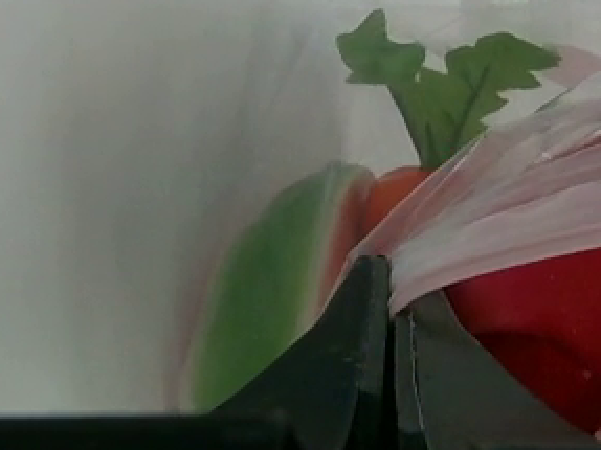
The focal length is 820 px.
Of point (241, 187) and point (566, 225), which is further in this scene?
point (241, 187)

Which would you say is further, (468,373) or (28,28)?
(28,28)

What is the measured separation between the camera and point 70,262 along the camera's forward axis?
0.824ft

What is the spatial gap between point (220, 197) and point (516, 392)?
204mm

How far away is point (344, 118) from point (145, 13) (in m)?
0.086

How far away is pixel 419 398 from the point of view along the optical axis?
84 mm

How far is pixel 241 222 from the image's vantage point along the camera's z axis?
28.6 centimetres

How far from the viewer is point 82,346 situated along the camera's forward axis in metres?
0.252

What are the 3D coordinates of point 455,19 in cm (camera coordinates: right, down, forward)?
(6.9, -9.1, 35.4)

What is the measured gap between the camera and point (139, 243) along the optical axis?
0.264 metres

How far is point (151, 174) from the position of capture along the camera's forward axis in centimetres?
26.7

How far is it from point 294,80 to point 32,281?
11.6 cm

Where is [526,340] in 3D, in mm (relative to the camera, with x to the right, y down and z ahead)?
(37, 19, 132)

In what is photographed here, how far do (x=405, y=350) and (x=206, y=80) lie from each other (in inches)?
7.78

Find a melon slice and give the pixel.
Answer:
(273, 289)

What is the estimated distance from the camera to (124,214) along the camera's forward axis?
261mm

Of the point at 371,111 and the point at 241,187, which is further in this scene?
the point at 371,111

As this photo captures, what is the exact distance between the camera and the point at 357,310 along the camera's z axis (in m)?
0.115
